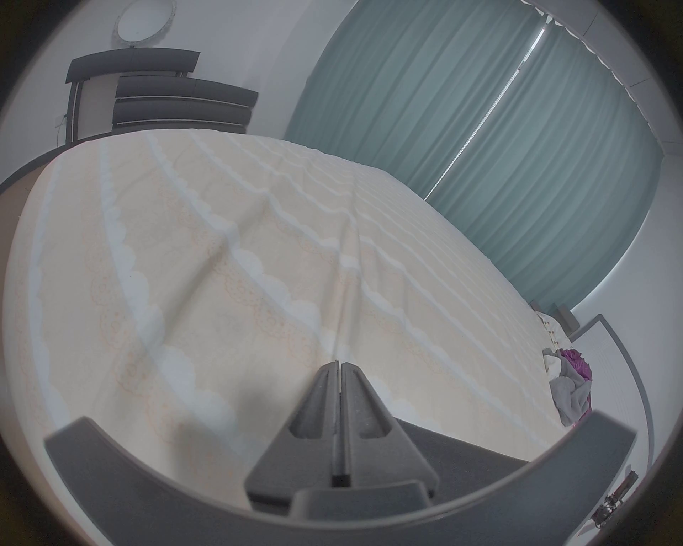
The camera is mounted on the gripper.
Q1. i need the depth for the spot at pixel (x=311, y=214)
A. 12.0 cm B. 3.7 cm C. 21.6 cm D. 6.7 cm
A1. C. 21.6 cm

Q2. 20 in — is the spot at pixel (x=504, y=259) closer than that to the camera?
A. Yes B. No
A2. B. No

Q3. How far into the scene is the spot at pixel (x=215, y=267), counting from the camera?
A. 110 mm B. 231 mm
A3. A. 110 mm

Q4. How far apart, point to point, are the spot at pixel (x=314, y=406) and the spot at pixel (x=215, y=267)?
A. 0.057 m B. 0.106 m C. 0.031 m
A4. B. 0.106 m

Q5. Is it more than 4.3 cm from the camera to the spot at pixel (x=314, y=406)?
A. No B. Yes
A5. B. Yes

